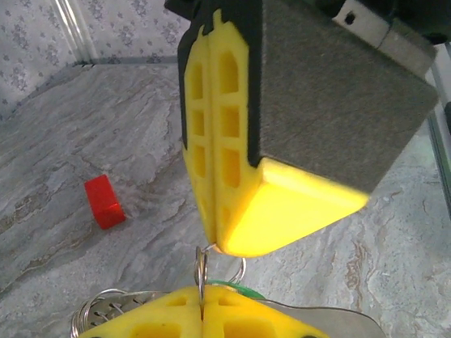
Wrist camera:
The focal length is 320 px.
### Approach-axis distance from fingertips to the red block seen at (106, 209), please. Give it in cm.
Still 23.6 cm.

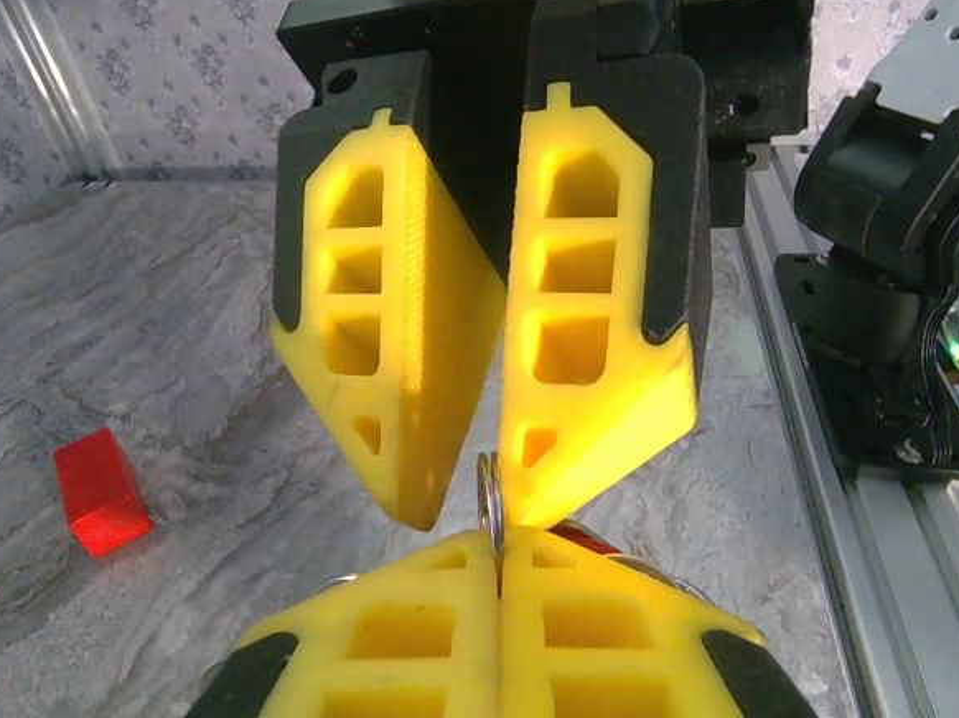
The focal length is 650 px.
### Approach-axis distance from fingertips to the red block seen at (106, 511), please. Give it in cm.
Still 17.4 cm.

